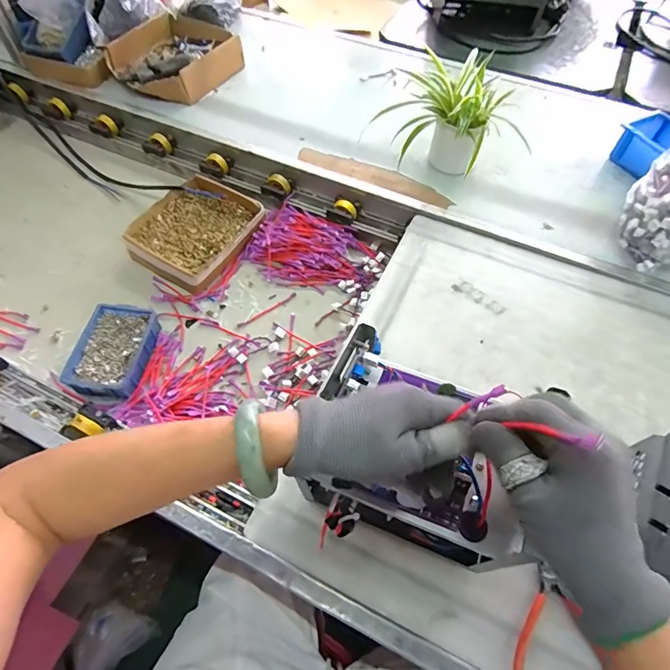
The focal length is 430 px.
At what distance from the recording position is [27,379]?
0.68m

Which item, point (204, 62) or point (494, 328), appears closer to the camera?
point (494, 328)

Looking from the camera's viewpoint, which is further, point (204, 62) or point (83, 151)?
point (83, 151)

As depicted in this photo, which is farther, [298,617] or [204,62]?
[204,62]

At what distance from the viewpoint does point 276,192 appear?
0.86 m

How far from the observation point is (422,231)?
762 millimetres

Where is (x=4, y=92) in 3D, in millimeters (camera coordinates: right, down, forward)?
(-828, -607, 1070)

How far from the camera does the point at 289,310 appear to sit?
76.5 cm

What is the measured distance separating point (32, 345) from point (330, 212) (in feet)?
1.90

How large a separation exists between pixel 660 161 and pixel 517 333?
348mm

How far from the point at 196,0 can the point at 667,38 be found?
1.23 meters

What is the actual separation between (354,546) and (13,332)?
0.69 metres

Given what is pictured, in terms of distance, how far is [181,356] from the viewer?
0.72 meters

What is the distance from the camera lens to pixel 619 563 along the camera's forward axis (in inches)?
9.13

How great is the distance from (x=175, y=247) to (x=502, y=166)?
66.0 cm

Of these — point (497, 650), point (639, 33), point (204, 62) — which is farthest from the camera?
point (639, 33)

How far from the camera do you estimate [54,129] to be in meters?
1.05

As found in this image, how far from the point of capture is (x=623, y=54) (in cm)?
106.4

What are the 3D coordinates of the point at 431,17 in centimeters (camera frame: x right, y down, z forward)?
(25.7, -84.7, 114.0)

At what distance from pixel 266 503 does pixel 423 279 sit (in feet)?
1.37

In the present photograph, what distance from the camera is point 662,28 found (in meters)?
1.13

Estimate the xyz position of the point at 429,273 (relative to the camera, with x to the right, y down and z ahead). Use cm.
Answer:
(15.8, -10.3, 71.3)

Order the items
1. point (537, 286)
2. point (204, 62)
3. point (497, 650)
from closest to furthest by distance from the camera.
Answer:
point (497, 650) < point (537, 286) < point (204, 62)
